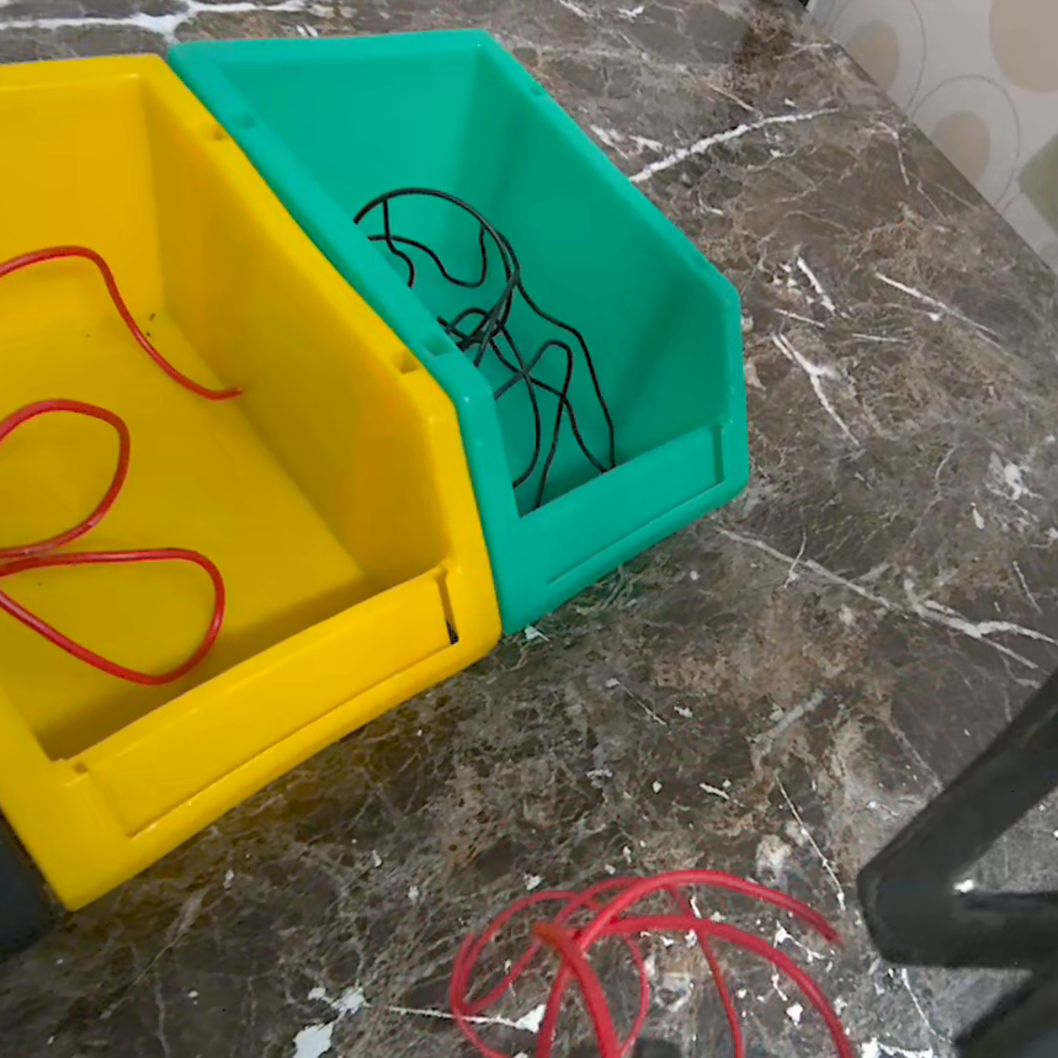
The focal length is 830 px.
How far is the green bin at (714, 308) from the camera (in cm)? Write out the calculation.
Actual size ≈ 18.4 cm
Edges: (369, 36), (664, 537)
Size in the image = sqrt((664 - 369)^2 + (537 - 36)^2) = 581 px
Distance = focal length * actual size / size in the image = 830 * 18.4 / 581 = 26.3 cm
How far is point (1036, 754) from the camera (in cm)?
13.5
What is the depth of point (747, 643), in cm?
31.2
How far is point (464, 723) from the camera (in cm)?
25.6
